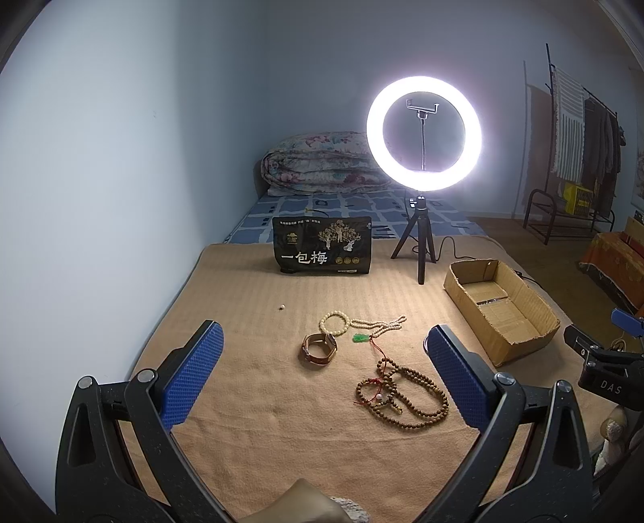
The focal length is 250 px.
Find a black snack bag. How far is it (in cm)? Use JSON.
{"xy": [305, 242], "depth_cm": 59.3}
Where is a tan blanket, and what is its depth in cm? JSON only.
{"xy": [269, 420], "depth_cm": 28.7}
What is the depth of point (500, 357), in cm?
30.9
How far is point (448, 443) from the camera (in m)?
0.229
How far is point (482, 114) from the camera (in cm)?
145.0
